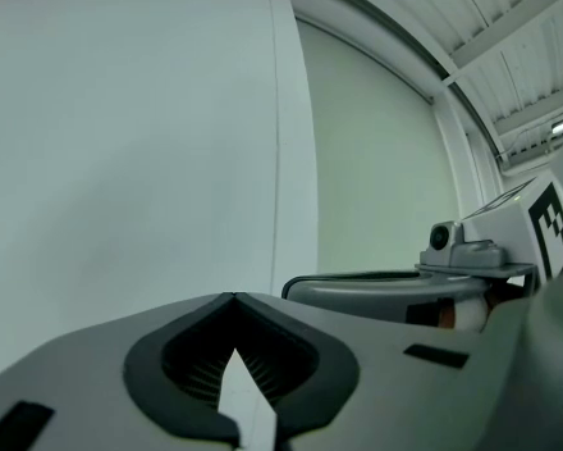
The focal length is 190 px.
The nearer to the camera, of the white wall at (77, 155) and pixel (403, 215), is the white wall at (77, 155).
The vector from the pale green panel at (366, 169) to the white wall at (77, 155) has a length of 897 mm.
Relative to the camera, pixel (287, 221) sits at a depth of 371 mm.
